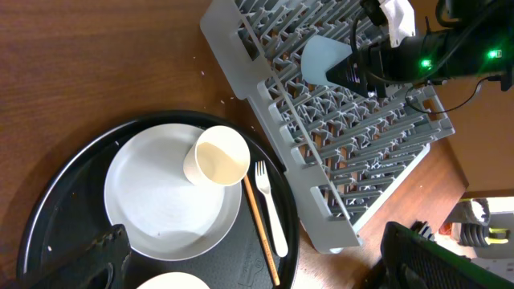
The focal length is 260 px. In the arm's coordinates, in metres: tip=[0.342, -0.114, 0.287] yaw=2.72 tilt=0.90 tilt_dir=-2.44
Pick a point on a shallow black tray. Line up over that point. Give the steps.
Shallow black tray: pixel (68, 220)
Spot straight below the gripper: (147, 233)
Error right in the image ≈ -0.089 m
Error up in the image ≈ 0.013 m
Image right, in the arm's axes = (cos(yaw), sin(yaw)) = (cos(2.72), sin(2.72)) = (-0.912, 0.409)
Image up, in the arm's axes = (-sin(yaw), cos(yaw)) = (-0.409, -0.912)
Move = error right × image right + error up × image up = -0.089 × (-0.912, 0.409) + 0.013 × (-0.409, -0.912) = (0.076, -0.048) m
Target = tip + move = (0.342, -0.114) + (0.076, -0.048) = (0.418, -0.162) m
Distance to move = √(0.076² + (-0.048)²) = 0.090 m
Already lined up (within 0.02 m)? 0.090 ≥ 0.02, so no
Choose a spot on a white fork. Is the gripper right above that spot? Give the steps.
White fork: pixel (261, 173)
Spot straight below the gripper: (147, 233)
Error right in the image ≈ 0.168 m
Error up in the image ≈ 0.099 m
Image right, in the arm's axes = (cos(yaw), sin(yaw)) = (cos(2.72), sin(2.72)) = (-0.912, 0.409)
Image up, in the arm's axes = (-sin(yaw), cos(yaw)) = (-0.409, -0.912)
Move = error right × image right + error up × image up = 0.168 × (-0.912, 0.409) + 0.099 × (-0.409, -0.912) = (-0.194, -0.022) m
Target = tip + move = (0.342, -0.114) + (-0.194, -0.022) = (0.148, -0.136) m
Distance to move = √((-0.194)² + (-0.022)²) = 0.195 m
Lined up (within 0.02 m)? 0.195 ≥ 0.02, so no
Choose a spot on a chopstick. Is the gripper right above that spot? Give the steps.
Chopstick: pixel (265, 242)
Spot straight below the gripper: (147, 233)
Error right in the image ≈ 0.179 m
Error up in the image ≈ -0.011 m
Image right, in the arm's axes = (cos(yaw), sin(yaw)) = (cos(2.72), sin(2.72)) = (-0.912, 0.409)
Image up, in the arm's axes = (-sin(yaw), cos(yaw)) = (-0.409, -0.912)
Move = error right × image right + error up × image up = 0.179 × (-0.912, 0.409) + (-0.011) × (-0.409, -0.912) = (-0.159, 0.083) m
Target = tip + move = (0.342, -0.114) + (-0.159, 0.083) = (0.183, -0.031) m
Distance to move = √((-0.159)² + 0.083²) = 0.179 m
Lined up (within 0.02 m)? 0.179 ≥ 0.02, so no
